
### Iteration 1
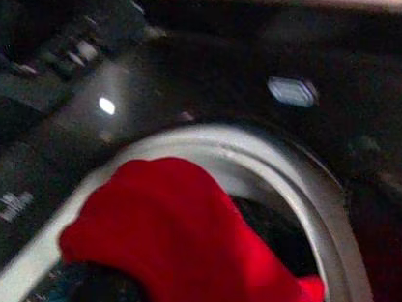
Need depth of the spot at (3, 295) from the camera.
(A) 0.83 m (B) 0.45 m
B

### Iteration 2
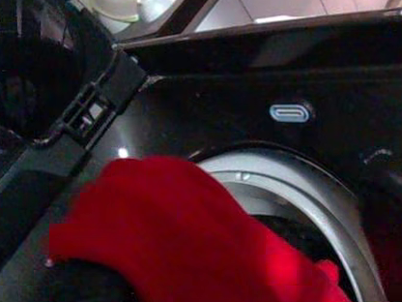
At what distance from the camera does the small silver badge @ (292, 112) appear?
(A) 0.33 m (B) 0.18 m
A
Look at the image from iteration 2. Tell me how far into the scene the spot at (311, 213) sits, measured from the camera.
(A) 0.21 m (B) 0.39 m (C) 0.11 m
B
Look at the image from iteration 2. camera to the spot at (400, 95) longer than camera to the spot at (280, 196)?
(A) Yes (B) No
B
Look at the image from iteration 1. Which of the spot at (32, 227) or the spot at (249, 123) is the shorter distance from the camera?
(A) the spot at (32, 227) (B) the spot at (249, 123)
B
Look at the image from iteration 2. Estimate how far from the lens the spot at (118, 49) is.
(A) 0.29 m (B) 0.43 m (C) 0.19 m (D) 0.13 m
B
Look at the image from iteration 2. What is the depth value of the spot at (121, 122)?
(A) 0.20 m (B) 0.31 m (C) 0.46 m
C
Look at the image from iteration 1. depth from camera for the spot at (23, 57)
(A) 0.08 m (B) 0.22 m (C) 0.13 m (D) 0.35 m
D
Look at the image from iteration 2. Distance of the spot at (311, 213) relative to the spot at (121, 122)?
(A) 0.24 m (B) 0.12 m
A
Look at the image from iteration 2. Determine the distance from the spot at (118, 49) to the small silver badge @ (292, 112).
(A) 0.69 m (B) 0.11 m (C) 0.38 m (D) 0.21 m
D
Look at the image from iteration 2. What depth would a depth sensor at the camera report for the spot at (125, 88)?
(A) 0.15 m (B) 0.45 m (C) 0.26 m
B
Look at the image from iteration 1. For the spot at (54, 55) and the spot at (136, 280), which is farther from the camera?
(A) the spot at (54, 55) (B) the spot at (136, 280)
A
